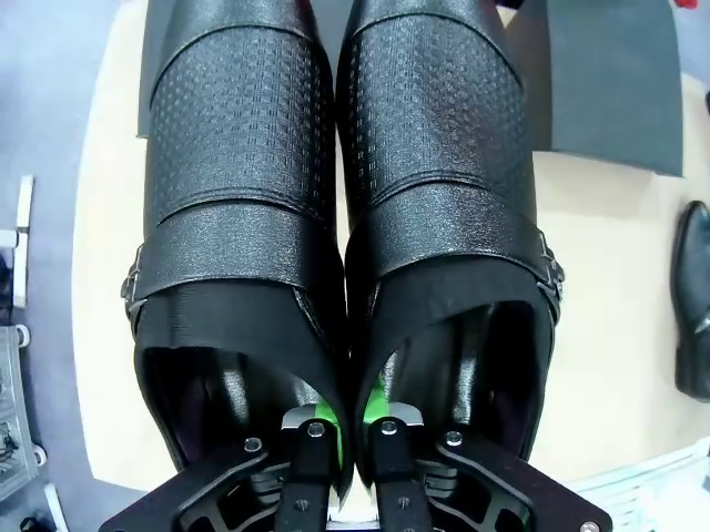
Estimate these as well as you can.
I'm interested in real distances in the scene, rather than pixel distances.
Query: Straight-line distance, the point at [667, 346] to the point at [64, 52]? A rough figure will do.
Result: Approx. 213 centimeters.
Query: Please tell me the depth of the point at [64, 52] as seen from the camera. A rough figure will do.
Result: Approx. 122 centimeters.
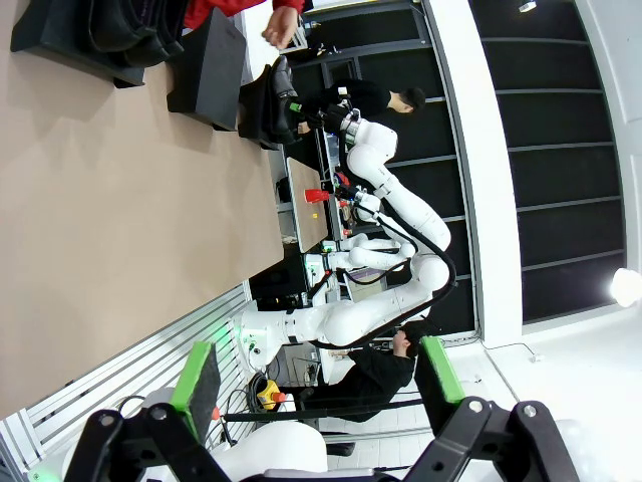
Query: Straight-line distance, the point at [517, 112] to the point at [204, 254]? A rough figure will do.
Result: Approx. 475 centimeters.
Query: Please tell me the depth of the point at [204, 254] as seen from the camera. A rough figure will do.
Result: Approx. 75 centimeters.
